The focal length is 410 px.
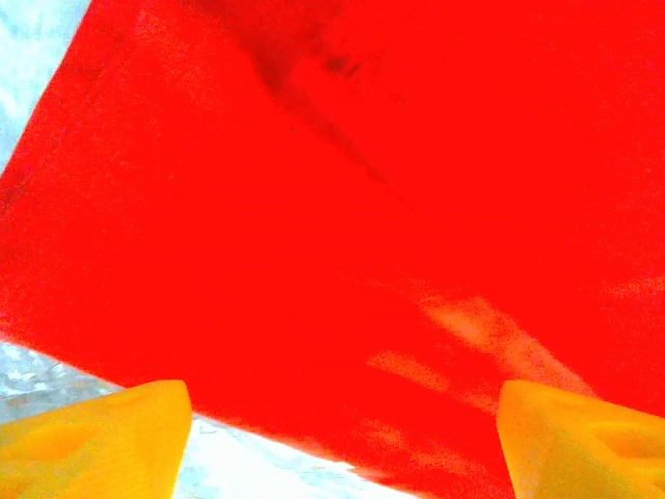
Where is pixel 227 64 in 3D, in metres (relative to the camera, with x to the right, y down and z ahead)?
(-0.035, -0.058, 0.127)

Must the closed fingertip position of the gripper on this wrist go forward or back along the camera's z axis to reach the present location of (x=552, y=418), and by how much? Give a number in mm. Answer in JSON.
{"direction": "back", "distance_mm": 21}

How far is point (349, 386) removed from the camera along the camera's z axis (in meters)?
0.18

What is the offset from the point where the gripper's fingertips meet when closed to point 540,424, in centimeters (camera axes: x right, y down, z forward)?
(3.6, -0.3, -1.8)

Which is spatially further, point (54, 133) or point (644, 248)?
point (644, 248)

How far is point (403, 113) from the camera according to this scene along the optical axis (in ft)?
0.48

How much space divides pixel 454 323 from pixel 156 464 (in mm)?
138

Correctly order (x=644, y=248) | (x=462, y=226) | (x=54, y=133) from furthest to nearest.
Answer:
1. (x=644, y=248)
2. (x=462, y=226)
3. (x=54, y=133)

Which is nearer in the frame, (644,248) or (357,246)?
(357,246)

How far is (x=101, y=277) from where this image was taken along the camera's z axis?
0.453 ft

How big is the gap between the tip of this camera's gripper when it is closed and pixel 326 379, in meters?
0.09

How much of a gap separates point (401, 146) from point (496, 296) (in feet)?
0.28

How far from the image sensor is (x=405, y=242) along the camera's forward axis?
16.4 cm

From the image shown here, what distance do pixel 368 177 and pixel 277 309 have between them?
0.06 m

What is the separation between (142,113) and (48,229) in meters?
0.05

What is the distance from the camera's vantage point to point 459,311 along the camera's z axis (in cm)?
18.4

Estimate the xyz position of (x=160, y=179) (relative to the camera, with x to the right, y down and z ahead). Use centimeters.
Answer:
(-5.8, -2.3, 13.3)

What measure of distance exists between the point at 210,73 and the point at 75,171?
0.170ft

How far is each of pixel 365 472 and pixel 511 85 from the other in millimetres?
189

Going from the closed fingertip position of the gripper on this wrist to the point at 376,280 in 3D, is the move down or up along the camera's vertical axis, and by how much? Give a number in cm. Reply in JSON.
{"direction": "up", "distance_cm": 2.3}

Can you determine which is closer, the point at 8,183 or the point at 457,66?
the point at 8,183

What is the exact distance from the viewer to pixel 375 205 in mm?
155

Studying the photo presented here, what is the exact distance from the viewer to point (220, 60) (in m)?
0.13

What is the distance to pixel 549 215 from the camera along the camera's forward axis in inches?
7.06

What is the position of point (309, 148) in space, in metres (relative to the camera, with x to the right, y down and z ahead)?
(-0.010, -0.035, 0.142)

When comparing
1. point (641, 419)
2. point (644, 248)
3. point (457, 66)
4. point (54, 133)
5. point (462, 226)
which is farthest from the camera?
point (644, 248)

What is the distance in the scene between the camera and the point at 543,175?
0.17 metres
